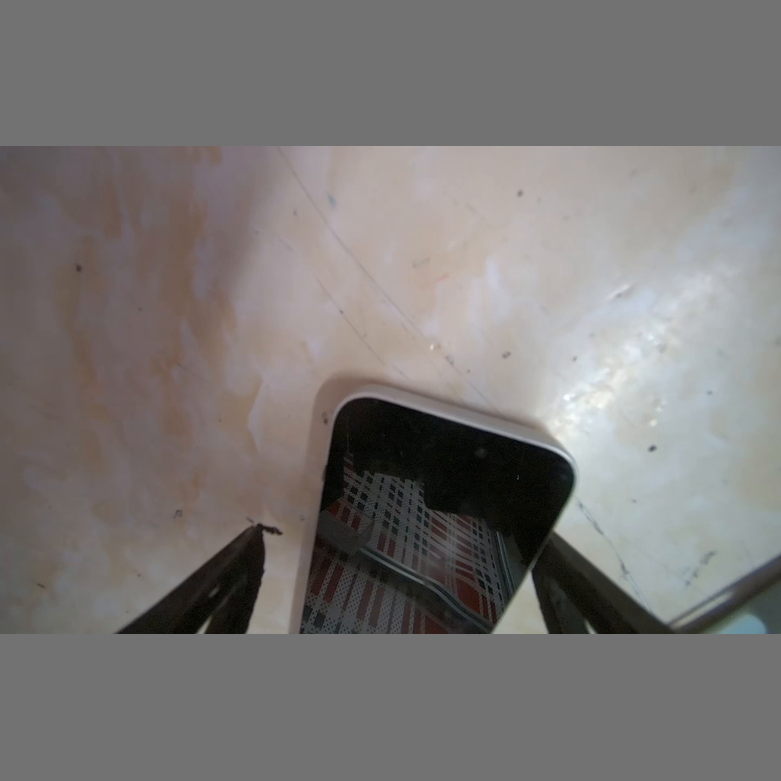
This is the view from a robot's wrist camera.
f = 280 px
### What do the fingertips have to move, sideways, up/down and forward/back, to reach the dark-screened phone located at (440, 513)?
The move that takes the tool tip to the dark-screened phone located at (440, 513), in its own frame, is 1.5 cm right, 1.4 cm up and 0.1 cm forward.

